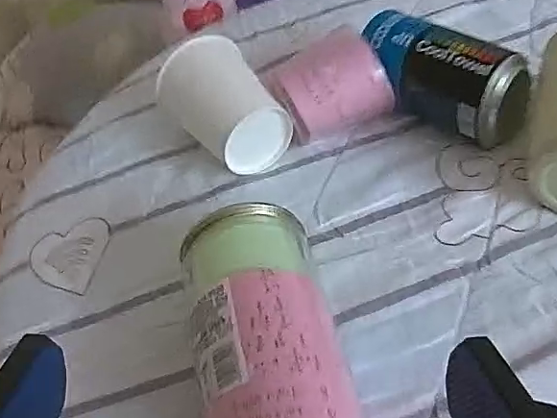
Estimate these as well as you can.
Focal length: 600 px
If someone dragged the pink cup at (334, 88) to the pink-and-green can at (272, 345), would that drag bring the object closer to the camera or farther from it?
closer
Toward the pink-and-green can at (272, 345): does the black-and-blue can at (452, 81) go closer to the camera or farther from the camera?
closer
Does the pink cup at (334, 88) have a width above 0.1 m? True or false?
false
Toward the pink cup at (334, 88), how far does the white paper cup at (229, 103) need to go in each camera direction: left/right, up/down, forward/back?
0.069 m to the right; 0.010 m up; 0.001 m forward
Is the white paper cup at (229, 103) narrower than 0.03 m or not? True or false?
false
